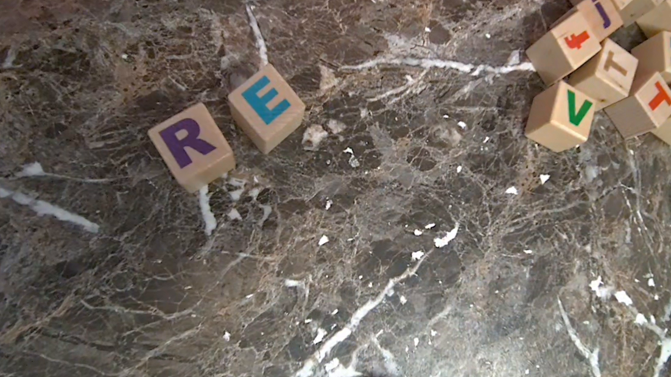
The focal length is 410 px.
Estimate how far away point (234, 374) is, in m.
0.22
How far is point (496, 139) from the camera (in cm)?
28.4
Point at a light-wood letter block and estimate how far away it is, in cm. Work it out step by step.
Pixel: (189, 139)
Endpoints: (166, 164), (220, 131)
Size in the image = sqrt((220 - 166)^2 + (164 - 131)^2) = 63 px
Physical size ≈ 2.9 cm
Depth = focal length * physical size / size in the image = 410 * 2.9 / 63 = 18.9 cm
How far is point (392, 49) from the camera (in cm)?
27.1
